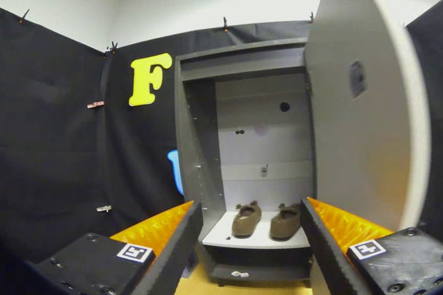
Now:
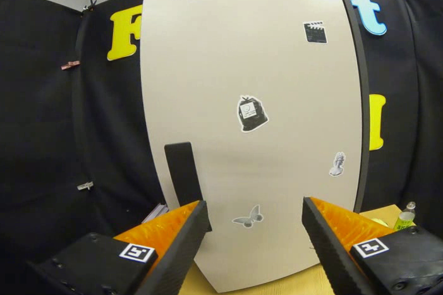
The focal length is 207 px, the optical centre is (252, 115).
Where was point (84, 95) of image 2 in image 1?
[108, 132]
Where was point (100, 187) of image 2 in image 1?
[118, 210]
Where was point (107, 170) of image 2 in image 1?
[125, 198]
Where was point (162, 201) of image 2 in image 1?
hidden
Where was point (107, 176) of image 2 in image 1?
[125, 202]
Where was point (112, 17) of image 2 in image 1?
[133, 64]
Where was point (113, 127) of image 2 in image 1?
[133, 163]
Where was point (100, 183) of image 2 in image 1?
[118, 207]
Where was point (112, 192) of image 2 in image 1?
[128, 216]
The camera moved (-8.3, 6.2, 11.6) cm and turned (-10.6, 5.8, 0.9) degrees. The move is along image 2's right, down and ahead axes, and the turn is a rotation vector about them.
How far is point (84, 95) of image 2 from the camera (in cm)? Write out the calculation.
Same point in image 1: (108, 132)
Lens distortion: too large to triangulate
Depth by eye: about 72.0 cm
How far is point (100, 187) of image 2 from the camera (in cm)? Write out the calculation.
Same point in image 1: (118, 210)
Lens distortion: too large to triangulate
Depth by eye: about 75.2 cm
